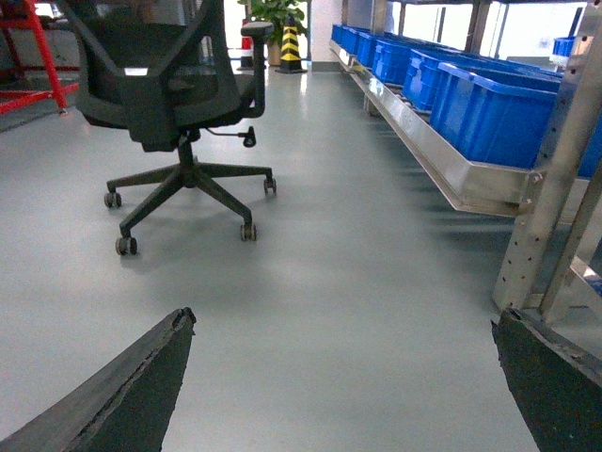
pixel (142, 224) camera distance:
1323 mm
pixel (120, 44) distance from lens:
972 mm
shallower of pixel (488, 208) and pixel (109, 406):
pixel (109, 406)
